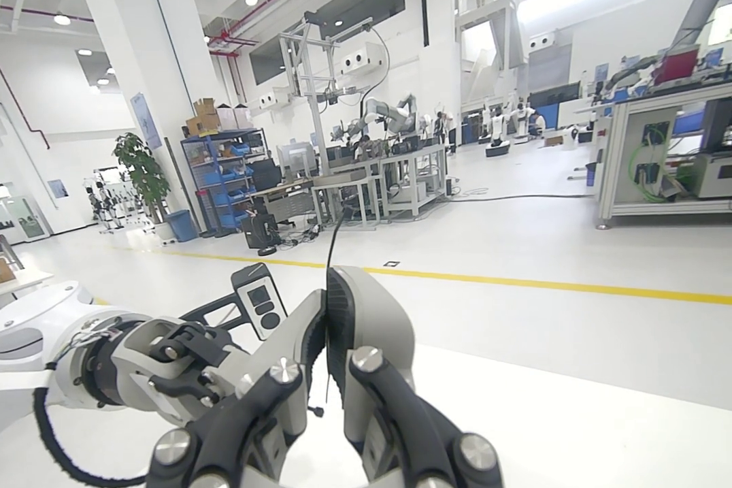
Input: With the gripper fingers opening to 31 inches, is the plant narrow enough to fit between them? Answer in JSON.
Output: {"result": true}
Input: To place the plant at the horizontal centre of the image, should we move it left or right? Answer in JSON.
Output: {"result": "right"}
